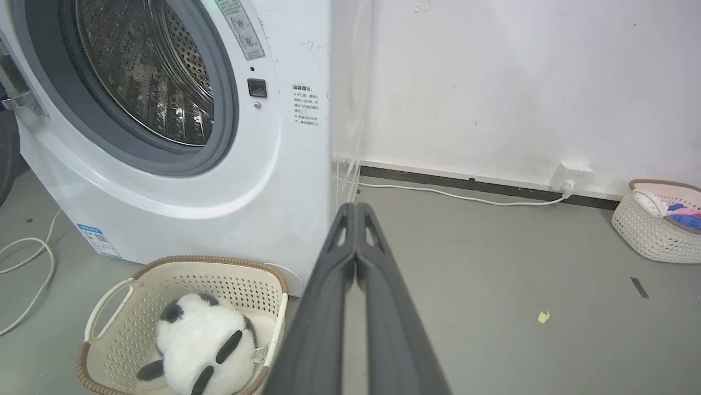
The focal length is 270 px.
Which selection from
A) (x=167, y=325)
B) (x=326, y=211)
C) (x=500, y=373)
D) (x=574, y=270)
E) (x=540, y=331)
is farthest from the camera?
(x=574, y=270)

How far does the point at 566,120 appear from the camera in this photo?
30.32 inches

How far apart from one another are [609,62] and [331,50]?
825 mm

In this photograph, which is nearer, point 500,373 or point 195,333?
point 195,333

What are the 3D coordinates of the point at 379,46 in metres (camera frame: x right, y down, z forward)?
(0.086, -0.403, 0.735)

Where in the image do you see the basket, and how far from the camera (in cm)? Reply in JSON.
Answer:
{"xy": [218, 285], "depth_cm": 55.2}

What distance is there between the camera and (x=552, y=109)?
0.759 m

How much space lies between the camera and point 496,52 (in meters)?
0.699

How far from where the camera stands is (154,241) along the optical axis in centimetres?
56.1

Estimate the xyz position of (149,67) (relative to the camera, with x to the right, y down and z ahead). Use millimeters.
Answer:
(-417, -265, 550)

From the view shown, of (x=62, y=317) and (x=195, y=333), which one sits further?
(x=62, y=317)

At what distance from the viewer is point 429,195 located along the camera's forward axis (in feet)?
3.079

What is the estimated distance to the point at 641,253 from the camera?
2.494ft

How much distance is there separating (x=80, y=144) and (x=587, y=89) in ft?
3.861

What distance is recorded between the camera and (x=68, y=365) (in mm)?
486

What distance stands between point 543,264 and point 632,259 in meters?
0.301

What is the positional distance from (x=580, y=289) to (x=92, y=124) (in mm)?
1123

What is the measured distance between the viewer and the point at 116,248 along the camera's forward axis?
61.5 centimetres
